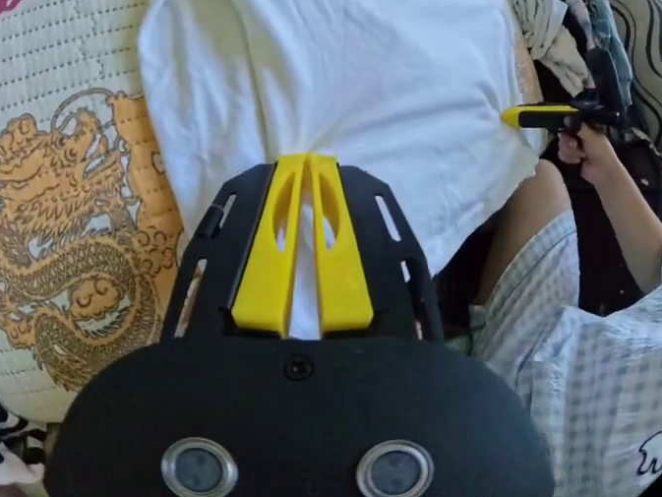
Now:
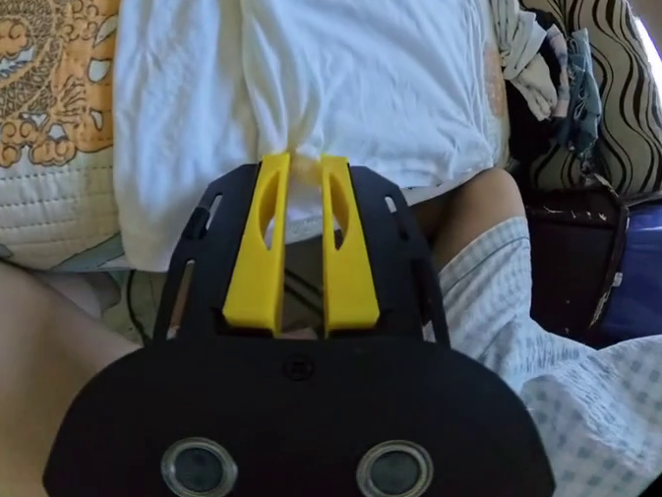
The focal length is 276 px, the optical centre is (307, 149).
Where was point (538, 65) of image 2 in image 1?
[564, 39]
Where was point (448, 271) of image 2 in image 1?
[504, 280]
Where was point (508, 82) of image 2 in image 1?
[536, 62]
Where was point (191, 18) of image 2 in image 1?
hidden
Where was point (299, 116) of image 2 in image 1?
hidden
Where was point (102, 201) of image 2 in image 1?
hidden
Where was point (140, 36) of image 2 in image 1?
hidden
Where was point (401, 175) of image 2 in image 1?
[454, 234]
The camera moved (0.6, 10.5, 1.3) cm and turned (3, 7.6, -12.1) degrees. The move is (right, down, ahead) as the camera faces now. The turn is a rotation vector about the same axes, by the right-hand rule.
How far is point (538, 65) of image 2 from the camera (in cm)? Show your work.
In image 1: (564, 39)
Lens distortion: too large to triangulate
Depth: about 53.0 cm
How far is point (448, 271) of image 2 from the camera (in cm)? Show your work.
In image 1: (504, 280)
Lens distortion: too large to triangulate
Depth: about 35.9 cm
